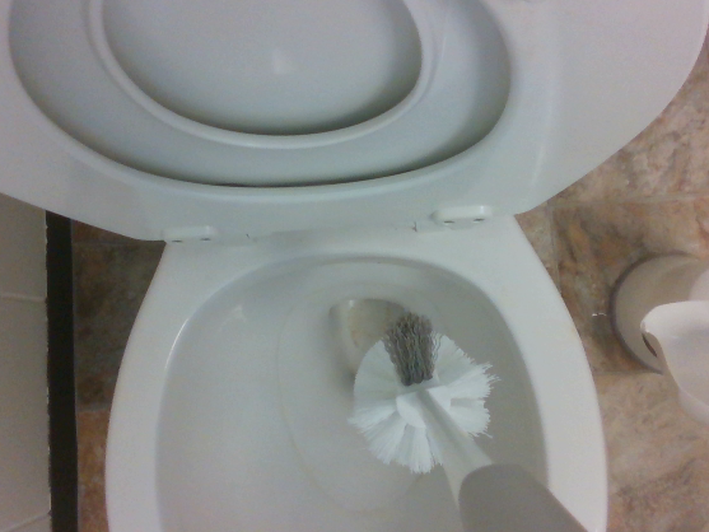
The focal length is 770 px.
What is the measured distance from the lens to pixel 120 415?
1.847ft

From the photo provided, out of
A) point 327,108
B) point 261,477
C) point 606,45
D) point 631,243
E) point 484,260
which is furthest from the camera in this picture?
point 631,243

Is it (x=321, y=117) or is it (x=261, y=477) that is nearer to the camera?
(x=321, y=117)

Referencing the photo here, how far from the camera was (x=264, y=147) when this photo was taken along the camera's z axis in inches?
16.91

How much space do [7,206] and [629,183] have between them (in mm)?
713

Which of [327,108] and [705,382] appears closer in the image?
[327,108]

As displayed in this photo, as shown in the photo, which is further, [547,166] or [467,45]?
[547,166]

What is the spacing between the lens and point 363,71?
370mm

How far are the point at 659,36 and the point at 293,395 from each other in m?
0.51

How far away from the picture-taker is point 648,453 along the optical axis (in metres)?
0.88

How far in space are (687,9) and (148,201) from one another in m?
0.31

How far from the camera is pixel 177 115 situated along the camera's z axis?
40.3 centimetres

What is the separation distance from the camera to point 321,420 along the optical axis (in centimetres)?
74.6

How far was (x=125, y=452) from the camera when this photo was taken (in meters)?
0.56

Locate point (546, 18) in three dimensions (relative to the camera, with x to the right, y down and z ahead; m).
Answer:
(0.075, -0.097, 0.306)

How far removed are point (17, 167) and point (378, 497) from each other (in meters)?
0.45

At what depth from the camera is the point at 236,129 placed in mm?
427

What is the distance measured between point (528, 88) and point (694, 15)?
77mm

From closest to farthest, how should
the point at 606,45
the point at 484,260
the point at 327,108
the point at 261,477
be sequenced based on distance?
1. the point at 606,45
2. the point at 327,108
3. the point at 484,260
4. the point at 261,477

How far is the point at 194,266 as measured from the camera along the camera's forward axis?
0.57m

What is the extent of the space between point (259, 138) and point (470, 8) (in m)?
0.15

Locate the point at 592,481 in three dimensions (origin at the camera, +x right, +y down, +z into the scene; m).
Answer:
(0.161, 0.146, 0.529)

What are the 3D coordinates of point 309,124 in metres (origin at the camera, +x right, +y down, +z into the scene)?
(-0.024, -0.078, 0.422)
